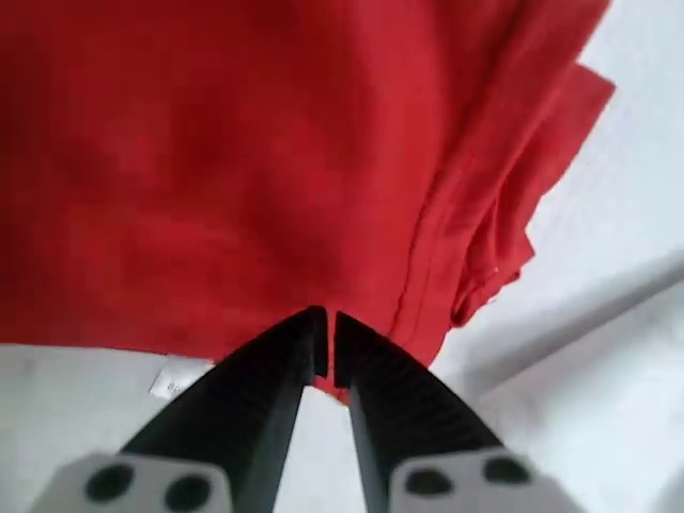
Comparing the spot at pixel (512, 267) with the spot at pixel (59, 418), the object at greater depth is the spot at pixel (59, 418).
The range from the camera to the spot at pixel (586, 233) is 161 mm.
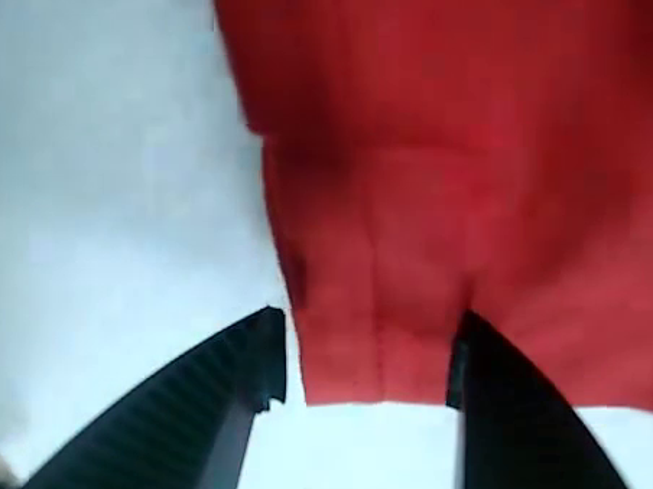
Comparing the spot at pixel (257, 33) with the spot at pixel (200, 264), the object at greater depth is the spot at pixel (200, 264).
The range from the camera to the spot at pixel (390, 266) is 126 mm.
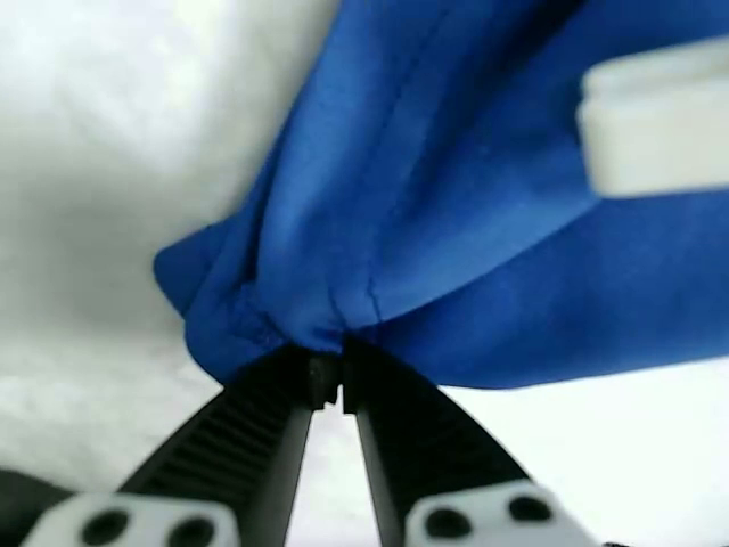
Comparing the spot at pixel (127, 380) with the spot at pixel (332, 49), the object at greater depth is the spot at pixel (127, 380).
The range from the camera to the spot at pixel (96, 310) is 113 mm.
